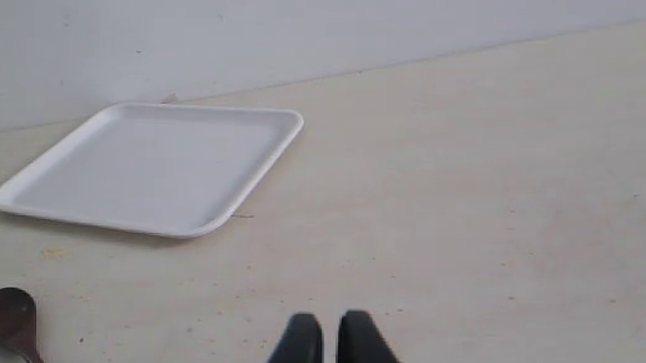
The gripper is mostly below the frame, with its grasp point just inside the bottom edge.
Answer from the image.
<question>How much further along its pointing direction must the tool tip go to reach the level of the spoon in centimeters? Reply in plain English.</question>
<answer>In the gripper's forward direction, the gap from the tips to the spoon measures 28.0 cm.</answer>
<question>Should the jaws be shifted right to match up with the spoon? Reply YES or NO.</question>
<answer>NO</answer>
